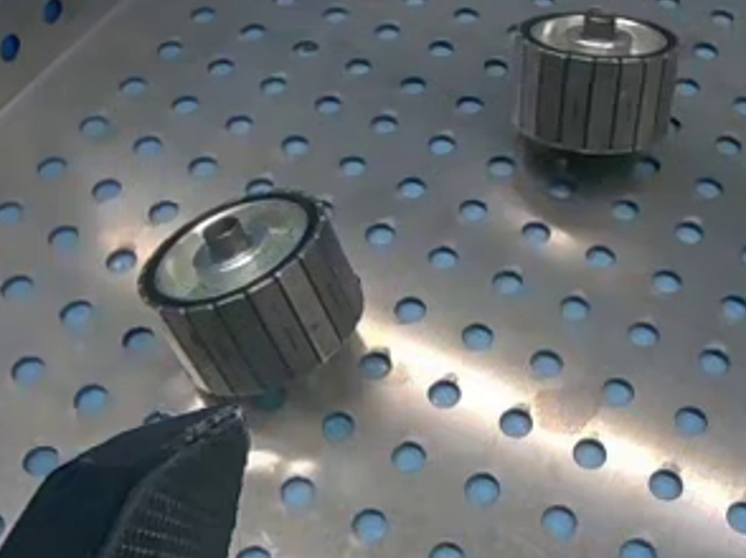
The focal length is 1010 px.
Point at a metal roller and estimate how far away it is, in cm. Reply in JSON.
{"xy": [257, 287], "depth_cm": 20.9}
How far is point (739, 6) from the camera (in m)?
0.32
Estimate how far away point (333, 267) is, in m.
0.22
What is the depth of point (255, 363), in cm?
21.9
